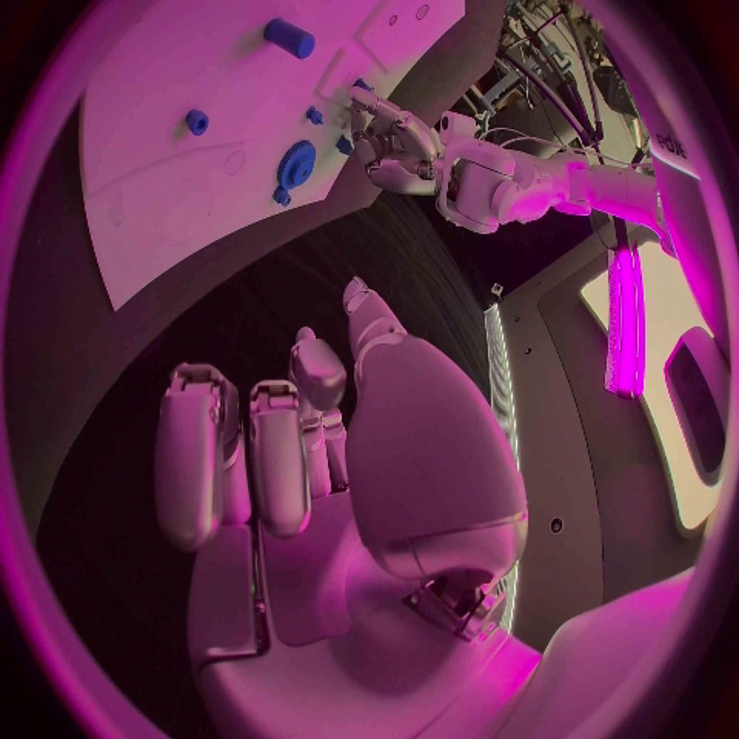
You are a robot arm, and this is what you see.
1. Find the distance between the spot at [250, 156] and the spot at [548, 373]. Measure in centimeters. No need to be exact. Reply in plain English.
I get 204 centimeters.
2. What's the depth of the spot at [185, 253] in this frame (centimeters)? No need to be exact. Reply in plain English.
I'd say 17 centimeters.
3. Range to the spot at [530, 316] (centimeters)? No need to be exact. Reply in plain English.
Around 181 centimeters.
4. How far is the spot at [548, 373] from me, looking through this camera (centimeters)? No need to be exact. Reply in plain English.
132 centimeters, roughly.
5. Give me the depth of the spot at [313, 154]. Measure in centimeters. No need to be exact. Reply in plain English.
I'd say 22 centimeters.
6. What depth would a depth sensor at the camera report for the spot at [194, 273] (centimeters)? No need to be exact. Reply in plain English.
Approximately 22 centimeters.
7. If I'm looking through this camera, how far away is the spot at [250, 156] (centimeters)? No need to be exact. Reply in plain English.
About 15 centimeters.
8. From the camera, how far is the spot at [470, 244] (centimeters)? No need to be exact. Reply in plain English.
The depth is 209 centimeters.
